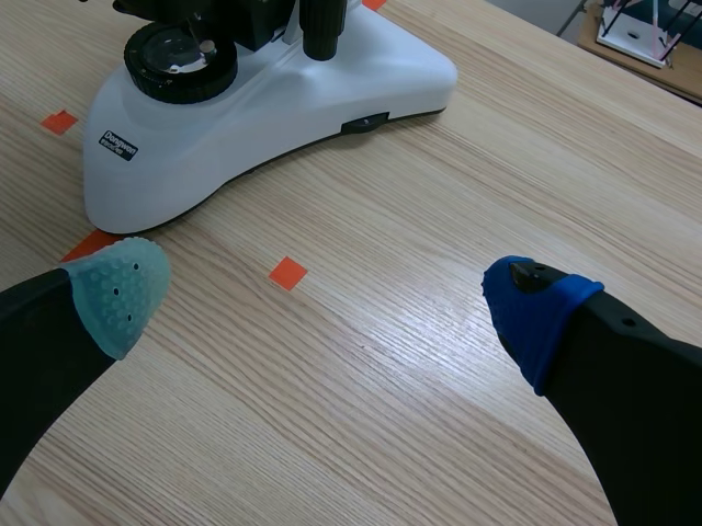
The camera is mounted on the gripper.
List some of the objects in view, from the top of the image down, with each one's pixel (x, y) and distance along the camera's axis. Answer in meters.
white microscope: [205, 94], 0.250 m
orange tape square: [59, 123], 0.322 m
orange tape square: [97, 240], 0.285 m
orange tape square: [287, 273], 0.294 m

